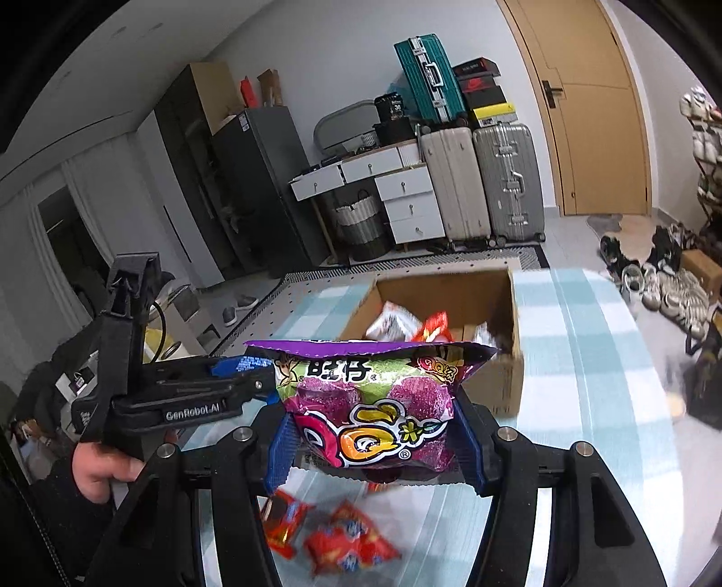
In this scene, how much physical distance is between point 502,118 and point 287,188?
181.4cm

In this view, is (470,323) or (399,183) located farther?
(399,183)

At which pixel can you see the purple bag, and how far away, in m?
(368,407), 0.101 m

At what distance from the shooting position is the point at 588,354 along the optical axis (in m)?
0.315

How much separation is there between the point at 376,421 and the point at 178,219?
3616 mm

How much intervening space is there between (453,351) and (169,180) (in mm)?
3583

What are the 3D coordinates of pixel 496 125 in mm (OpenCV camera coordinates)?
(803, -1236, 1382)

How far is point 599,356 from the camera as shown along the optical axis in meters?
0.304

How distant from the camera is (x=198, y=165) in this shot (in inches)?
87.30

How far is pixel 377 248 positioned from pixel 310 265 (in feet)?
2.212

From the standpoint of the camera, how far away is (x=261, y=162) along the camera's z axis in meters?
1.960

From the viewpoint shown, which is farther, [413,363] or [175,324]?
[175,324]

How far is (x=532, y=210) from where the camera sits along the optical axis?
158.5 centimetres

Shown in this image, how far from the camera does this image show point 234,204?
2.417m

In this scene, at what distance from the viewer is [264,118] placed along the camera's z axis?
6.005 ft

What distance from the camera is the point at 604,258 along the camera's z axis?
125.7 centimetres

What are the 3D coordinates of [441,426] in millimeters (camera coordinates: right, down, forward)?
(25, 42, 96)

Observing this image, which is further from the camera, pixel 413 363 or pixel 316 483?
pixel 316 483
